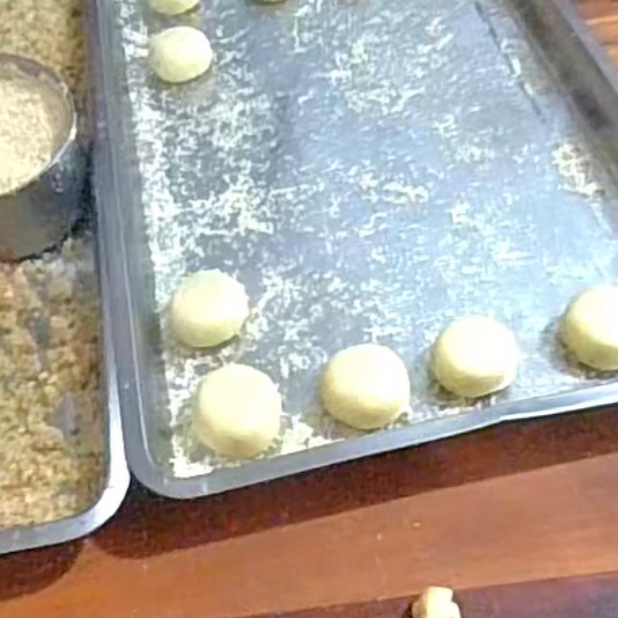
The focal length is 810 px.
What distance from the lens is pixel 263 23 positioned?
0.749m

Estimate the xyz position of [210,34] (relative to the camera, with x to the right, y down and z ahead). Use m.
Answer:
(-0.090, -0.251, 0.742)

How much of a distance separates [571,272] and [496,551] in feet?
0.669

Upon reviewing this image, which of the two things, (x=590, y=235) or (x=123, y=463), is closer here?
(x=123, y=463)

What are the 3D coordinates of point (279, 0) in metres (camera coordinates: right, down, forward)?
(-0.028, -0.290, 0.766)

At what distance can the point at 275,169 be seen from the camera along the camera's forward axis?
0.641 m

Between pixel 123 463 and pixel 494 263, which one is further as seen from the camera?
pixel 494 263

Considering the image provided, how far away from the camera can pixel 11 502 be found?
480 mm

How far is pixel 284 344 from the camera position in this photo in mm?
545

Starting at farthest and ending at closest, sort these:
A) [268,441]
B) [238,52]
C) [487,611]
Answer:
1. [238,52]
2. [268,441]
3. [487,611]

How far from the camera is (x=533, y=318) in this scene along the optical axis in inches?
21.67

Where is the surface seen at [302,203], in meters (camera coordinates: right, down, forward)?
(-0.005, -0.080, 0.618)

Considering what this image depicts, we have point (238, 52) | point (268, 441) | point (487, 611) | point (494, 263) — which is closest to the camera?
point (487, 611)

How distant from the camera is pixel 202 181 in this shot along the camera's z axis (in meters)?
0.637

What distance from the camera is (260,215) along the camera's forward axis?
612 mm

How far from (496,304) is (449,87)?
22.8 centimetres

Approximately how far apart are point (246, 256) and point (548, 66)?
0.313 m

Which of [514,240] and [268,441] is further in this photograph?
[514,240]

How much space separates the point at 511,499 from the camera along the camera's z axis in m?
0.488

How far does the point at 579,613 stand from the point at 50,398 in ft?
1.130

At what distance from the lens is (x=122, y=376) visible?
1.597ft

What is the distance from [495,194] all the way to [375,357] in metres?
0.184

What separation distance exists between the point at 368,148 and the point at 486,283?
15.8 centimetres
